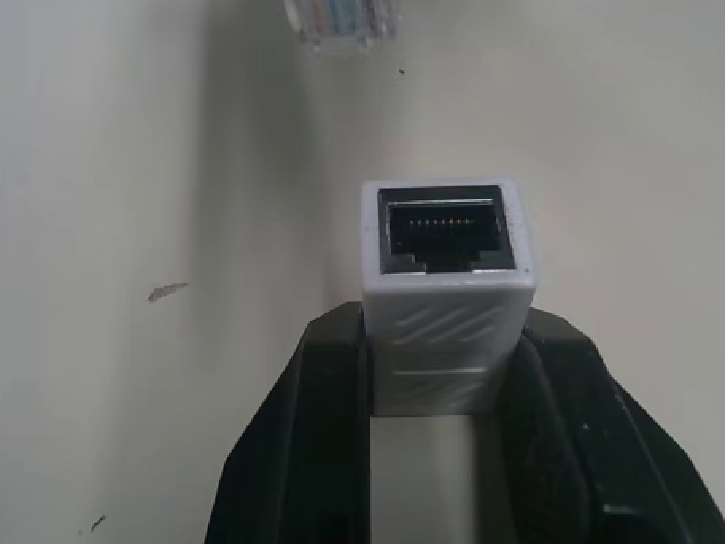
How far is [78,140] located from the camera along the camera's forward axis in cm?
13.6

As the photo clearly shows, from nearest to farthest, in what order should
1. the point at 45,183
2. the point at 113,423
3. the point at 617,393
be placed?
the point at 617,393
the point at 113,423
the point at 45,183

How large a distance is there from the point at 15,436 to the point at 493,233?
0.261 feet

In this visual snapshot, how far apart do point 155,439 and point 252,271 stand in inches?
1.30

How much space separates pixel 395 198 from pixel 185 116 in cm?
7.6

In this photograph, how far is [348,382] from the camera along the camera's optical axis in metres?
0.073

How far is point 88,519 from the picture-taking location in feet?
0.298

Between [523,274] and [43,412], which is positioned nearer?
[523,274]

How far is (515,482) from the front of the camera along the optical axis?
0.083 metres

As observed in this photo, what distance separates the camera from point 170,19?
159 millimetres

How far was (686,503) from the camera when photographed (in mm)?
60

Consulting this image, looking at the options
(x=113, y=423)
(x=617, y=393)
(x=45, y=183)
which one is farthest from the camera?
(x=45, y=183)

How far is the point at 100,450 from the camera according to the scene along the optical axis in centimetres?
9.6

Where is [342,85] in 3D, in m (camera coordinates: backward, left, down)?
(-0.141, 0.004, -0.042)

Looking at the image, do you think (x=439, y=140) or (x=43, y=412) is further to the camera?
(x=439, y=140)

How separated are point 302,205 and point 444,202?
0.047 m

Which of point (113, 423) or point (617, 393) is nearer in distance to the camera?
point (617, 393)

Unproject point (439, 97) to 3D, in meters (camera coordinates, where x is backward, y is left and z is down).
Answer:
(-0.136, -0.017, -0.038)

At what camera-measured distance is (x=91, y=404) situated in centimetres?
10.1

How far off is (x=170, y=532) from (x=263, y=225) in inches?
2.18

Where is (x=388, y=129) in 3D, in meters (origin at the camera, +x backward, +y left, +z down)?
(-0.132, -0.006, -0.030)

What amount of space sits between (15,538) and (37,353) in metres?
0.030

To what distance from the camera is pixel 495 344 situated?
81mm
